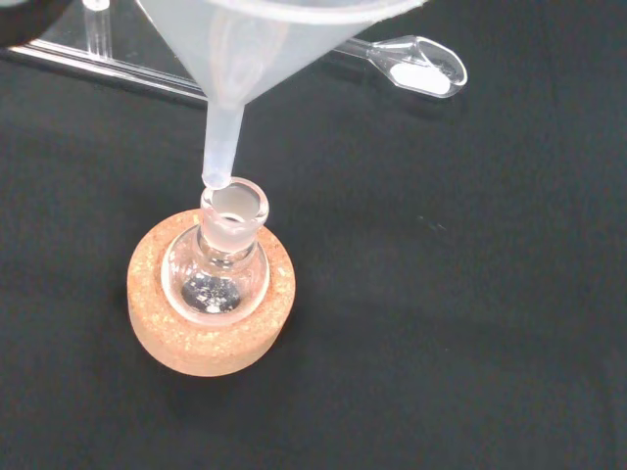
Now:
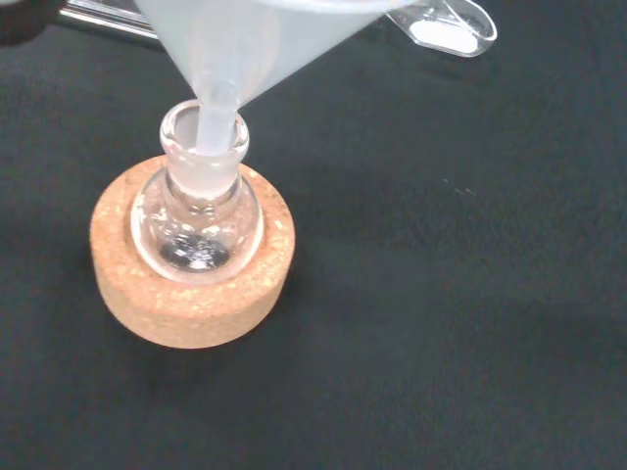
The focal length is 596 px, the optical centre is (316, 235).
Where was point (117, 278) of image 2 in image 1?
[152, 325]
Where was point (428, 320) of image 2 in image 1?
[406, 345]
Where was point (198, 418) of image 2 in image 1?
[219, 436]
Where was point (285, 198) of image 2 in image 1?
[284, 238]
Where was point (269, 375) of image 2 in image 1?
[275, 397]
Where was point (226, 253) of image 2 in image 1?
[240, 297]
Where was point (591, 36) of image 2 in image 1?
[551, 72]
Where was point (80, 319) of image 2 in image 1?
[117, 354]
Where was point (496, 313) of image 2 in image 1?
[462, 336]
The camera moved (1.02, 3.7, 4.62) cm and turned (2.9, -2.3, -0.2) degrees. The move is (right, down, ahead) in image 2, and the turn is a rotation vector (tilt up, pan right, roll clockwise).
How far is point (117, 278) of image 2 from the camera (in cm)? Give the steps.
Match in image 1: (152, 325)
Lens distortion: small
With the camera's turn undone = (152, 325) rotated by (-2.9, 2.3, 0.2) degrees = (176, 355)
Disparity in y = 355 - 278 = 77 px
Pixels from centre = 355 - 235 = 120 px
Depth = (focal length * move down - pixels from centre * move ahead) / disparity = (596 * 3.7 - 120 * 4.62) / 77 = (2205.2 - 554.4) / 77 = 1650.8 / 77 = 21.4 cm
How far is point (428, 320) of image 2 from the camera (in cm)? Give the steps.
Match in image 1: (406, 345)
Lens distortion: small
With the camera's turn undone = (406, 345) rotated by (-2.9, 2.3, 0.2) degrees = (431, 378)
Disparity in y = 378 - 320 = 58 px
Pixels from centre = 378 - 235 = 143 px
Depth = (focal length * move down - pixels from centre * move ahead) / disparity = (596 * 3.7 - 143 * 4.62) / 58 = (2205.2 - 660.66) / 58 = 1544.54 / 58 = 26.6 cm
